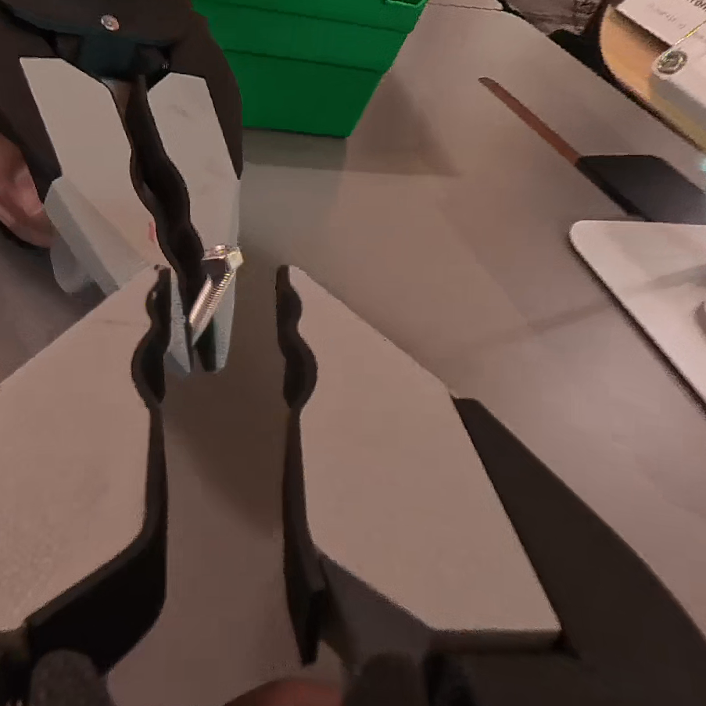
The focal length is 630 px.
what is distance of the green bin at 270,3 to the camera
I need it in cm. 32.6 cm or so.
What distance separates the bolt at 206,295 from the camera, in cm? Depth: 16.5 cm.
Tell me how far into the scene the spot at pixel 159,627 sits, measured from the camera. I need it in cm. Depth: 18.9 cm.
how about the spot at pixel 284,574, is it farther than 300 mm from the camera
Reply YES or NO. NO.
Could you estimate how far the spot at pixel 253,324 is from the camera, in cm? 28.7 cm, roughly.
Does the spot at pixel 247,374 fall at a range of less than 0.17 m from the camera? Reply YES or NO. NO.
